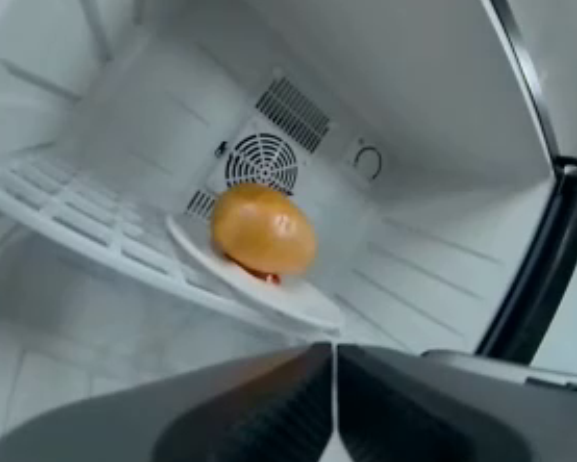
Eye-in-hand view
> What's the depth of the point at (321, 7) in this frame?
Approx. 22.5 centimetres.
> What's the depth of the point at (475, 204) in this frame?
Approx. 30.7 centimetres.
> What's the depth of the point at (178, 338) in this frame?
Approx. 34.7 centimetres.
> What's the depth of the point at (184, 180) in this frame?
Approx. 30.1 centimetres.
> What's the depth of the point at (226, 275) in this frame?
Approx. 18.2 centimetres.
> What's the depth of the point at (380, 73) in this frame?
Approx. 26.8 centimetres.
